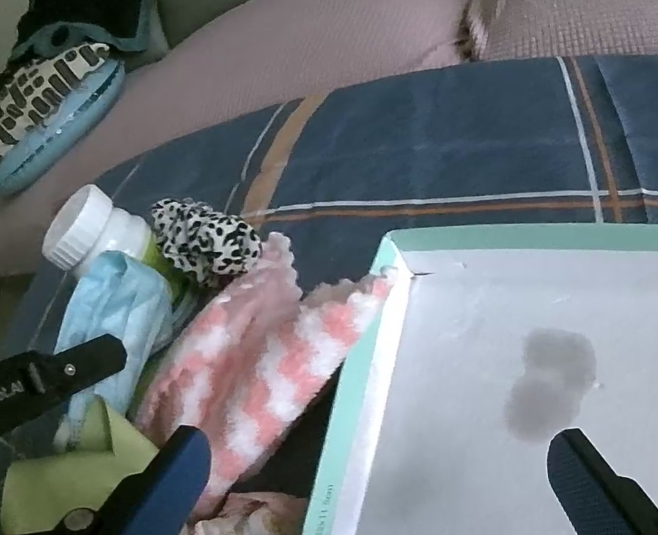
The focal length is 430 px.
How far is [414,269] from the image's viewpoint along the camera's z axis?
18.9 centimetres

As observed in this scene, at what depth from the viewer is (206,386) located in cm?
15.9

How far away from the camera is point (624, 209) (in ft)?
0.53

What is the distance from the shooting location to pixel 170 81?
2.092 ft

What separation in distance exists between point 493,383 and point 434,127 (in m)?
0.17

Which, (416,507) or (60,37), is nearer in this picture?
(416,507)

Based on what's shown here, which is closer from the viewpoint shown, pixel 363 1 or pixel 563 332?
pixel 563 332

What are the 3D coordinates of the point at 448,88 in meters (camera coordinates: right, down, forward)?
(0.080, -0.126, 0.273)

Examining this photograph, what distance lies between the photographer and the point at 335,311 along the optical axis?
14.1 cm

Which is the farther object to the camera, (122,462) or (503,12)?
(503,12)

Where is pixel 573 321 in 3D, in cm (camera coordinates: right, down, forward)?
(9.4, 2.0, 14.6)

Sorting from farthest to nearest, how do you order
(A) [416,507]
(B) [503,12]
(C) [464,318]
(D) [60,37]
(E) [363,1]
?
(D) [60,37]
(E) [363,1]
(B) [503,12]
(C) [464,318]
(A) [416,507]

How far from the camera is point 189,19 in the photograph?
0.91 meters

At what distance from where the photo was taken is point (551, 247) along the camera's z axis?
0.15 meters

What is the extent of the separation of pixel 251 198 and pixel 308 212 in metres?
0.06

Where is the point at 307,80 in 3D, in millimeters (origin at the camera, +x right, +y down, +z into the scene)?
(-25, -190, 405)

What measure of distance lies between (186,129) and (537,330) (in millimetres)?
446

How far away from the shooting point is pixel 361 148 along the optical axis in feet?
0.87

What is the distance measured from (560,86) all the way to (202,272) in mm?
244

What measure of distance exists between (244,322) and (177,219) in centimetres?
9.2

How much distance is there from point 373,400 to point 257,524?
0.07 m

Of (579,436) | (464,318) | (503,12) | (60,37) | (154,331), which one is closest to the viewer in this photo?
(579,436)

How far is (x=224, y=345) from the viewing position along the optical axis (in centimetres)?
16.3
